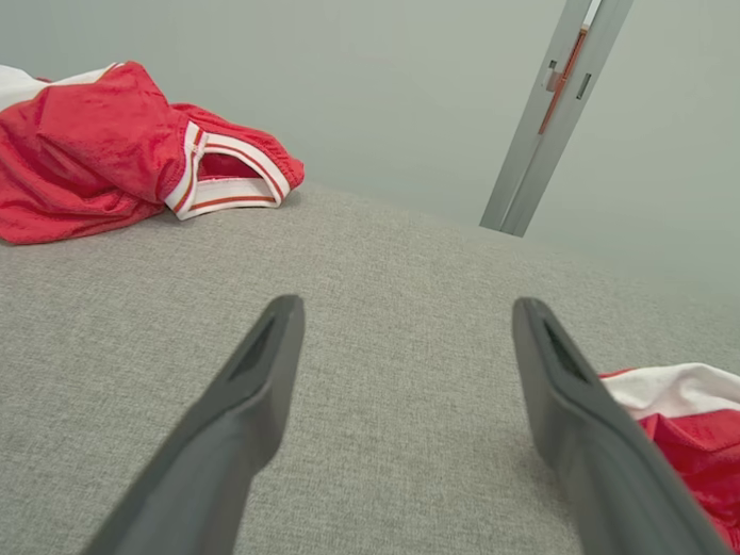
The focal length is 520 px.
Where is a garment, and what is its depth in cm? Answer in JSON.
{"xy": [67, 157], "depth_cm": 29.6}
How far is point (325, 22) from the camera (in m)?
0.677
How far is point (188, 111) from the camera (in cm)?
40.2
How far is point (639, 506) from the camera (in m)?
0.062
